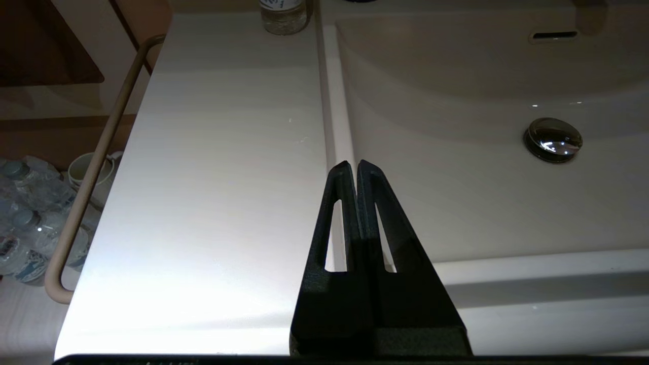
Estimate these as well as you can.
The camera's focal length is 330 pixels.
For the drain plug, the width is 65 millimetres.
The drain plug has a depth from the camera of 422 millimetres.
